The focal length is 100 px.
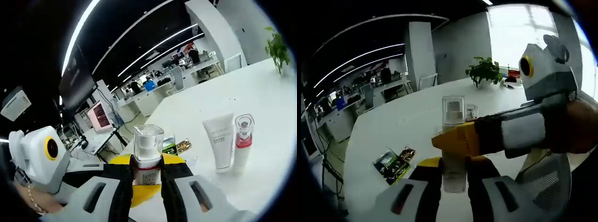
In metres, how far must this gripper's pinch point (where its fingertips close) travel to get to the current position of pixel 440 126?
0.37

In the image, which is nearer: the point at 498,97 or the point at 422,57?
the point at 498,97

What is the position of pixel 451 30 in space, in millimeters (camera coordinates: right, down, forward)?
(1, -2691, 2483)

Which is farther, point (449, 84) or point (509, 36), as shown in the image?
point (509, 36)

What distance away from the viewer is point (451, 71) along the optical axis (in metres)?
3.27

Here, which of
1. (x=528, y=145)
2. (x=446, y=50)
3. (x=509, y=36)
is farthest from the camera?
(x=446, y=50)

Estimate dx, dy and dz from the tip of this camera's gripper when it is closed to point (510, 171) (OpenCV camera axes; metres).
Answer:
(0.191, 0.145, 0.101)

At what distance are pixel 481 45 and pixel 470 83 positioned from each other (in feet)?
5.63

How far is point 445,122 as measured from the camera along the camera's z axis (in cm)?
9.9

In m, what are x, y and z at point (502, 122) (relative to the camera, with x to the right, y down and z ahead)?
(0.035, 0.008, 0.060)

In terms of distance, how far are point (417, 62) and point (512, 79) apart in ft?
8.10

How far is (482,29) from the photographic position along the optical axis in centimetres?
182.7

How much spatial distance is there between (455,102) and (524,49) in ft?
8.18

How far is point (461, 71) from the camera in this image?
296.3 centimetres

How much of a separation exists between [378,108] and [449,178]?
105.9 centimetres

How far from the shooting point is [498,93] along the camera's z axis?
33.10 inches

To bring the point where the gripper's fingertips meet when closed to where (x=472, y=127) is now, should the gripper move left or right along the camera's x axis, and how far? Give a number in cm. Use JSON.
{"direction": "right", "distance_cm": 1.8}

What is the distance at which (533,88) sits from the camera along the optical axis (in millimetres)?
83

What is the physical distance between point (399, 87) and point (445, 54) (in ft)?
6.60

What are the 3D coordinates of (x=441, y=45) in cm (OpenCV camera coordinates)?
(-36.1, -244.4, 304.5)

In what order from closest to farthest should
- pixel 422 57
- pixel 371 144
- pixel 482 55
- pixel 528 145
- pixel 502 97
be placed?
pixel 528 145 → pixel 371 144 → pixel 502 97 → pixel 482 55 → pixel 422 57

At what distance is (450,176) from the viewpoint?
0.309ft

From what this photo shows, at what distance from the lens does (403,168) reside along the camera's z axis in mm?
276

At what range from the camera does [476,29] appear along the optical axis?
6.408ft

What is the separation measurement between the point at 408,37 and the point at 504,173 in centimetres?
332.5

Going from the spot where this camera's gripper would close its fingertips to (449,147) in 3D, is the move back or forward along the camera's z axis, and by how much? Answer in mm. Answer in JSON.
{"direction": "back", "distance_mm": 39}

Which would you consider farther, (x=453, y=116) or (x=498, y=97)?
(x=498, y=97)
